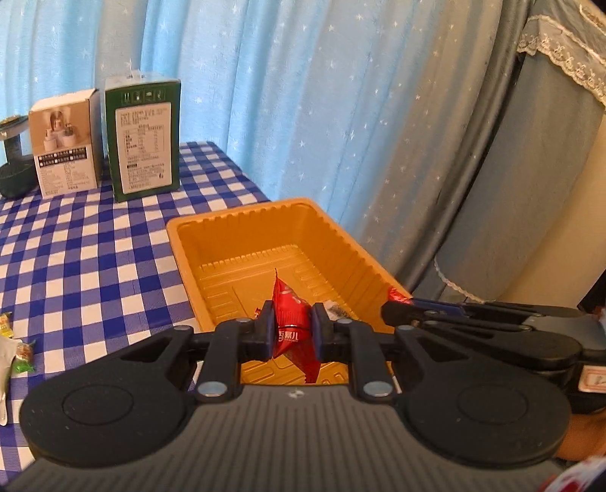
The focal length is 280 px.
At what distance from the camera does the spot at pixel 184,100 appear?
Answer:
0.636 meters
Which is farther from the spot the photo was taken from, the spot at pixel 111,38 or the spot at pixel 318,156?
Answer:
the spot at pixel 318,156
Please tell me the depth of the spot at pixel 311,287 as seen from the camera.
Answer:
0.373 meters
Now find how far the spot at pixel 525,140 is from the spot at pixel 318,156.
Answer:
0.730 meters
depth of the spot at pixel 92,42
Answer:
0.485 meters
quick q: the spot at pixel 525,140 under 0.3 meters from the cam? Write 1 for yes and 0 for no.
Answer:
0
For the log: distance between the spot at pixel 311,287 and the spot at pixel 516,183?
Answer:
0.874 meters
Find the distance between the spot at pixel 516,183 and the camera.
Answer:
0.744 meters
